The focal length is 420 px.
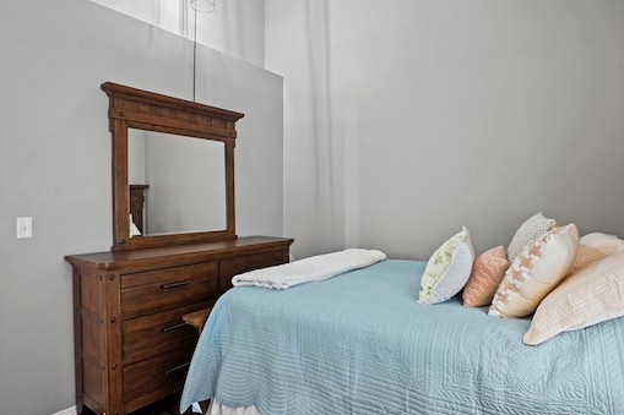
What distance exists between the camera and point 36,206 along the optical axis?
86.1 inches

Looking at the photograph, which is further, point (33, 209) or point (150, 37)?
point (150, 37)

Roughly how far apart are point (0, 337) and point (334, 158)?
2.50m

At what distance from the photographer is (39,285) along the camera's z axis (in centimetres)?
219

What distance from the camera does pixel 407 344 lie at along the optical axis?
1.44 m

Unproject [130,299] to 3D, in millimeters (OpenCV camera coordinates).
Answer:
(-923, 467, 2128)

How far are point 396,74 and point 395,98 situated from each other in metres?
0.19

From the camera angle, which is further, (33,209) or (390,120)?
(390,120)

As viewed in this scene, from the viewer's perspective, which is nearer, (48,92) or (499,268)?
(499,268)

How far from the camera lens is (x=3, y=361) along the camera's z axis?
2.08 meters

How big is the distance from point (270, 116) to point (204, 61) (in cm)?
78

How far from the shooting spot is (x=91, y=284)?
2.16 metres

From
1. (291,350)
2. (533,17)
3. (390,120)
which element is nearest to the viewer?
(291,350)

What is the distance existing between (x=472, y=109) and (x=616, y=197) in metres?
1.01

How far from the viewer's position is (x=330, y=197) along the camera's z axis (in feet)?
11.7

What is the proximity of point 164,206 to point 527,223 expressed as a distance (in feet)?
7.20

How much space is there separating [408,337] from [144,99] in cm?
215

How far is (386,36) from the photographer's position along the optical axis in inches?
128

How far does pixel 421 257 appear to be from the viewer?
3.13m

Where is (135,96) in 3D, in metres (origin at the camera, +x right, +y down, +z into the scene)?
(-1.09, -0.69, 2.57)

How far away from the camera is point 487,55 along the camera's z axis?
2.81 metres

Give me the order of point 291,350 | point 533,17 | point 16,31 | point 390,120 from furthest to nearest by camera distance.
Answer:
point 390,120
point 533,17
point 16,31
point 291,350

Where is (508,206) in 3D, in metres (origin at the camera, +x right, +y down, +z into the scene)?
(1.29, -0.01, 2.75)
